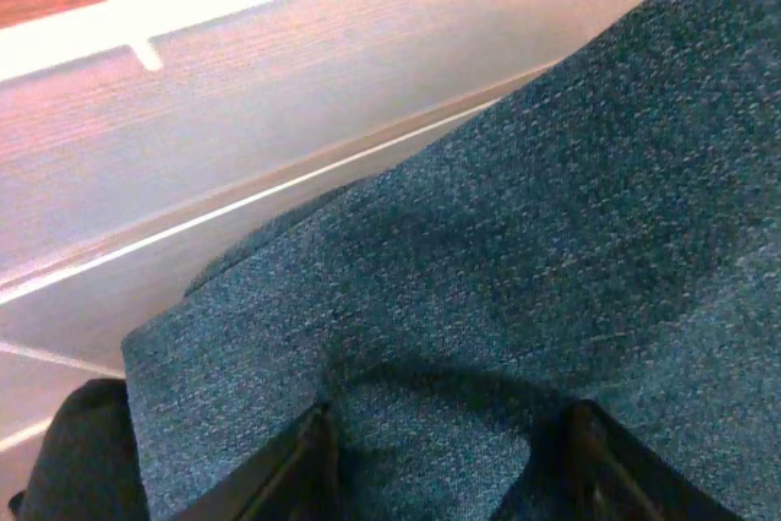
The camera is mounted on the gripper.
**Question:** Tell me how far the end effector's fingertips are from the dark denim at pixel (600, 217).
**Answer:** My estimate: 5.1 centimetres.

